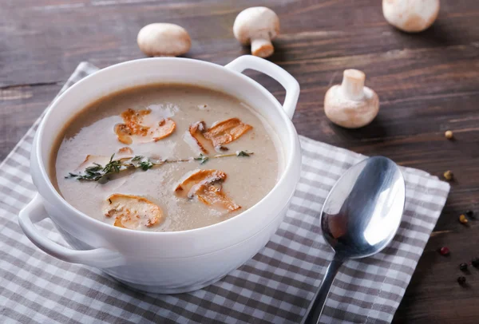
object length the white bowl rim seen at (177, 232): 128 millimetres
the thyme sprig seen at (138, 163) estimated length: 94 millimetres
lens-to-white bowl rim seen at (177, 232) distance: 419 millimetres
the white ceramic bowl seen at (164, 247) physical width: 141 millimetres
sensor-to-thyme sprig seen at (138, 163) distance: 469 millimetres
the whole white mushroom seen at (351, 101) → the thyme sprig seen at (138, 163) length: 165 millimetres
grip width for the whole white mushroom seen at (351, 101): 34 millimetres
